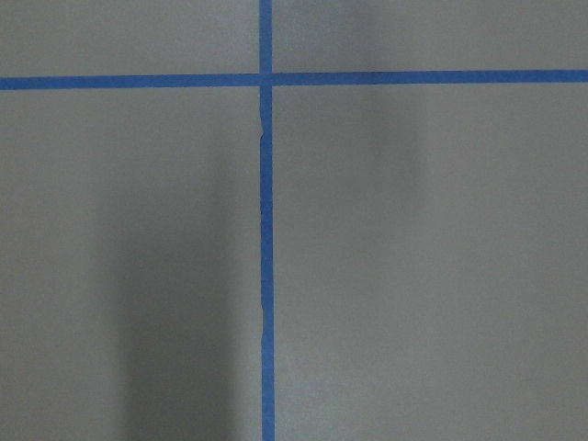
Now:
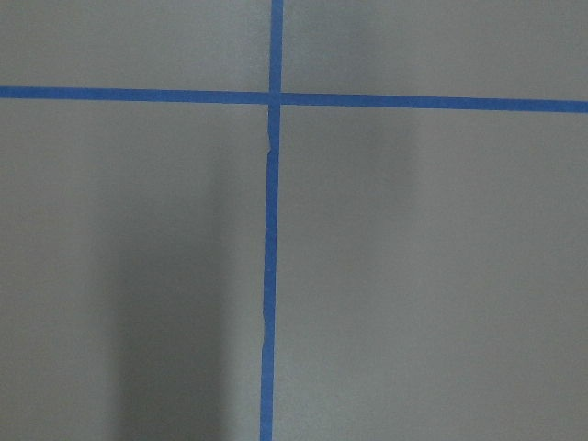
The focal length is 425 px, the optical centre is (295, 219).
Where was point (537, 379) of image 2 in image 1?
[549, 364]
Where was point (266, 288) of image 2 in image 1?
[264, 277]
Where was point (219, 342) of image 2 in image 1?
[217, 333]
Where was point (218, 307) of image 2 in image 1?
[214, 297]
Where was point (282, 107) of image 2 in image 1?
[274, 88]
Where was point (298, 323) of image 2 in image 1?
[297, 312]
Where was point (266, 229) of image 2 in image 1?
[262, 216]
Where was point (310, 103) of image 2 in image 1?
[303, 83]
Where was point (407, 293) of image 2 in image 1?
[410, 278]
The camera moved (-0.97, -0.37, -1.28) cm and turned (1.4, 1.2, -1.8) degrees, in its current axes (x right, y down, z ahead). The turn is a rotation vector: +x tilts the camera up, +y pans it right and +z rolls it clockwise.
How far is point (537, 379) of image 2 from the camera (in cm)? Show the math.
Same point in image 1: (549, 364)
Lens distortion: small
Corrected for the turn = (549, 364) rotated by (-1.4, -1.2, 1.8) degrees = (534, 382)
Shift in x = 534 − 537 = -3 px, too small to triangulate
Depth ≈ 35.2 cm
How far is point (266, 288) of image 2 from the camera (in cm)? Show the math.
Same point in image 1: (264, 277)
Lens distortion: small
Corrected for the turn = (264, 277) rotated by (-1.4, -1.2, 1.8) degrees = (253, 287)
Shift in x = 253 − 266 = -13 px
Pixels from centre = 253 − 295 = -42 px
Depth = (focal length × move right − pixels from centre × move ahead) ÷ shift = (425 × (-0.97) − (-42) × (-1.28)) ÷ (-13) = (-412.25 − 53.76) ÷ (-13) = -466.01 ÷ (-13) = 35.8 cm
